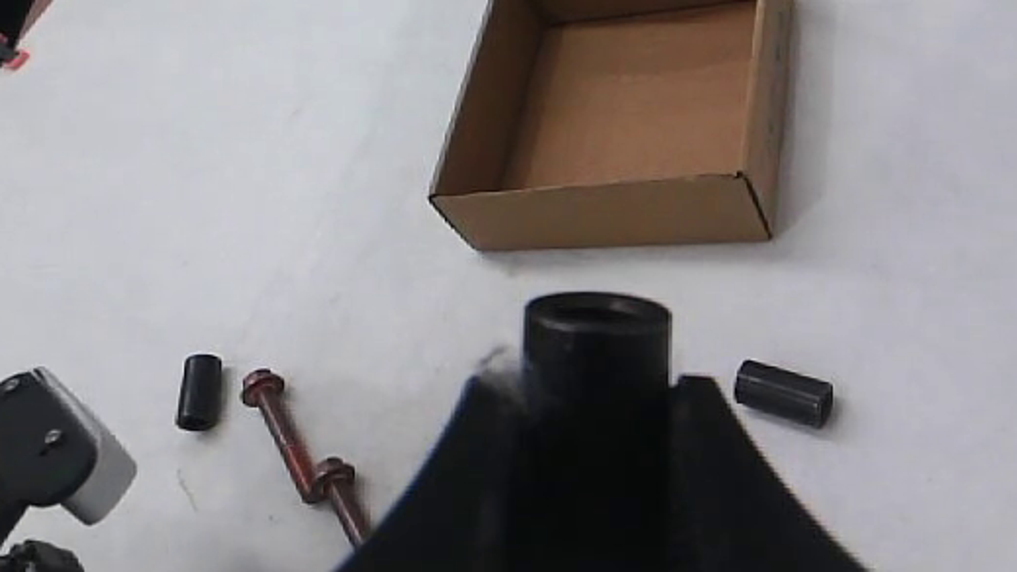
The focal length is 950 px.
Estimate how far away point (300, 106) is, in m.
0.578
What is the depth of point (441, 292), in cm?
45.8
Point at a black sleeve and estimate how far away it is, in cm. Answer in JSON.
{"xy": [596, 453], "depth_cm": 10.5}
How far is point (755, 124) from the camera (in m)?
0.392
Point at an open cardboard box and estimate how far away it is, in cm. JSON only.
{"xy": [628, 206], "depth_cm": 40.3}
